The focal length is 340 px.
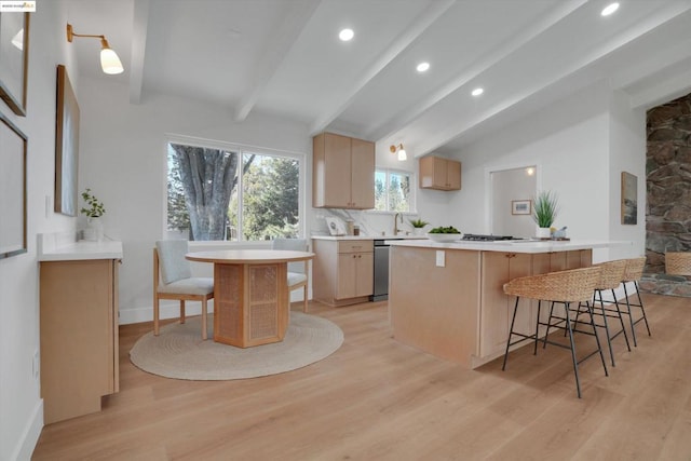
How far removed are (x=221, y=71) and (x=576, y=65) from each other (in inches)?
162

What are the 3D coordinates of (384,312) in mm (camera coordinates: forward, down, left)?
(4172, 999, -480)

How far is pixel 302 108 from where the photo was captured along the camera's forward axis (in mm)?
4410

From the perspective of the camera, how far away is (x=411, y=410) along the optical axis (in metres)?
1.92

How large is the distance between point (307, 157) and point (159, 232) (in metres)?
2.14

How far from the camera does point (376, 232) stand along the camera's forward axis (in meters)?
5.66

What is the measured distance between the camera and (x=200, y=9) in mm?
2717

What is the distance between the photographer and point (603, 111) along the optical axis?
476 cm

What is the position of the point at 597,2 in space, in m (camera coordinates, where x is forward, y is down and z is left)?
(3.27, -2.18, -2.41)

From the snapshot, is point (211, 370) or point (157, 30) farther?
point (157, 30)

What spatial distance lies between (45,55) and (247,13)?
1456 mm

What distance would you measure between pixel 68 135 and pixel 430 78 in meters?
3.63

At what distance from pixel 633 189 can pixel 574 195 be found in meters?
1.18

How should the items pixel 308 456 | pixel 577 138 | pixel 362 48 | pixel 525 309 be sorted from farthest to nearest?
1. pixel 577 138
2. pixel 362 48
3. pixel 525 309
4. pixel 308 456

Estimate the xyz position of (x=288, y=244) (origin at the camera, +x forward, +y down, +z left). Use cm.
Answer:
(416, 17, 69)

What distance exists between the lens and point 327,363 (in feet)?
8.45

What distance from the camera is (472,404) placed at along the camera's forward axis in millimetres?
1993

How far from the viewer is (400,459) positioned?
1518 mm

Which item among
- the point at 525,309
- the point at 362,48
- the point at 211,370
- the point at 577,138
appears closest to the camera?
the point at 211,370

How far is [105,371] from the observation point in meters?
1.88

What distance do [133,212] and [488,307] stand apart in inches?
141

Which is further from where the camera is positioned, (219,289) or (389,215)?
(389,215)

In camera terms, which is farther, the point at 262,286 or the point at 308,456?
the point at 262,286
